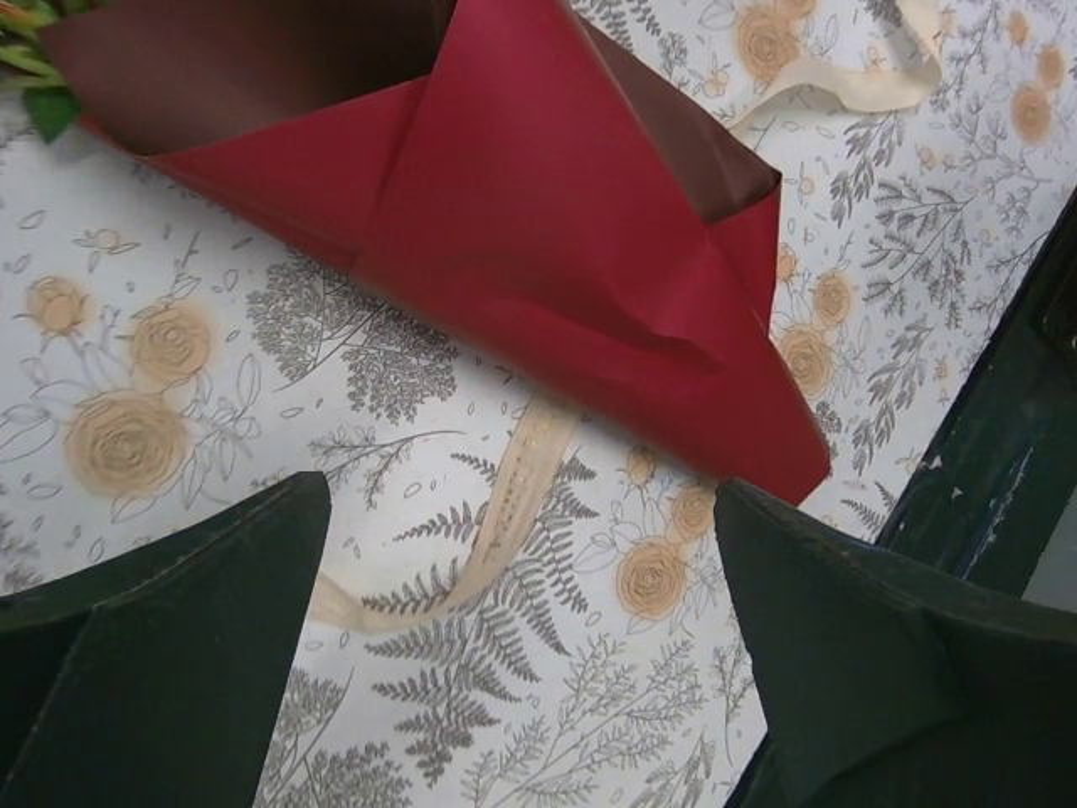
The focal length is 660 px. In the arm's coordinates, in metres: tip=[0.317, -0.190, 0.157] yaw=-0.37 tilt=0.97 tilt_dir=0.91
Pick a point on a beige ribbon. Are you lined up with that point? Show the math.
Beige ribbon: at (541, 438)
Where the gripper would land, going straight down: (395, 462)
Offset right in the image: about 0.065 m
Offset up in the image: about 0.010 m
Image right, in the arm's axes = (cos(yaw), sin(yaw)) = (cos(-0.37), sin(-0.37)) = (0.932, -0.362)
Image up, in the arm's axes = (-sin(yaw), cos(yaw)) = (0.362, 0.932)
Move = offset right * image right + offset up * image up = 0.065 * (0.932, -0.362) + 0.010 * (0.362, 0.932) = (0.064, -0.014) m
New position = tip + move = (0.317, -0.190) + (0.064, -0.014) = (0.381, -0.204) m
Distance to move = sqrt(0.064^2 + (-0.014)^2) = 0.066 m
Lined up (within 0.02 m)? 0.066 >= 0.02, so no
